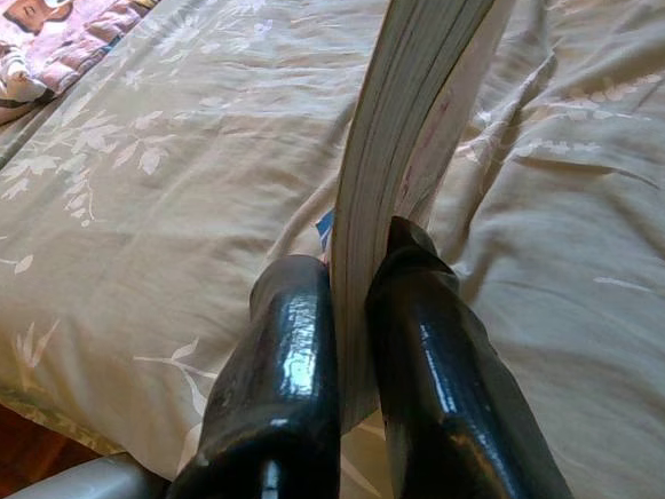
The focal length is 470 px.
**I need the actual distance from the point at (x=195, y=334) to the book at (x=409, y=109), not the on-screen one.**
It comes to 11.4 in.

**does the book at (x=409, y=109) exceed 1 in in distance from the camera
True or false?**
true

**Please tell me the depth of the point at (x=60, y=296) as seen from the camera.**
15.3 in from the camera.

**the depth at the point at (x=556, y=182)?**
About 11.6 in from the camera.

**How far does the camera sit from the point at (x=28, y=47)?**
I'd estimate 27.5 in.

